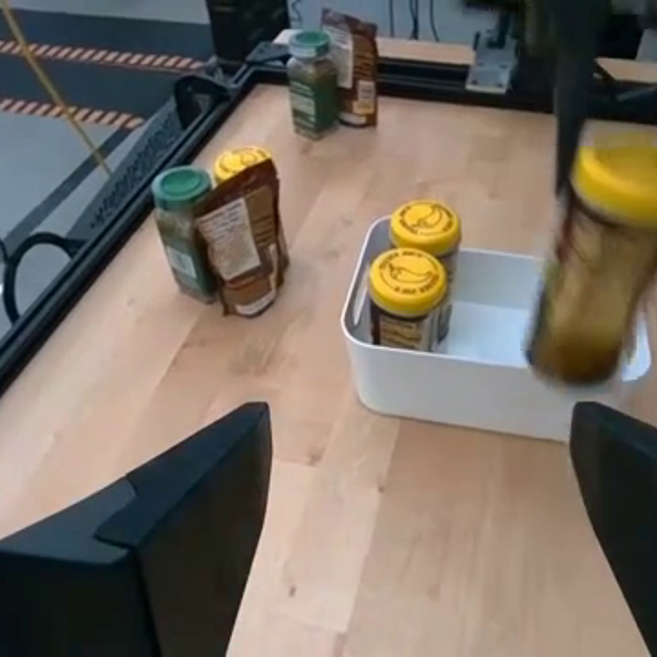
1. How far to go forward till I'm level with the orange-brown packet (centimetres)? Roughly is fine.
roughly 35 centimetres
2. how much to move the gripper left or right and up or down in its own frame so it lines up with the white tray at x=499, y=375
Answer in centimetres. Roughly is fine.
7 centimetres to the right, 9 centimetres down
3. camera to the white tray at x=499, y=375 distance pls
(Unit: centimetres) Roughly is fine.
roughly 36 centimetres
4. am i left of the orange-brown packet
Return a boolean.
false
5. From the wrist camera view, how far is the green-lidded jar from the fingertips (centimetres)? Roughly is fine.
roughly 39 centimetres
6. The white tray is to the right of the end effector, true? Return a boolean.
true
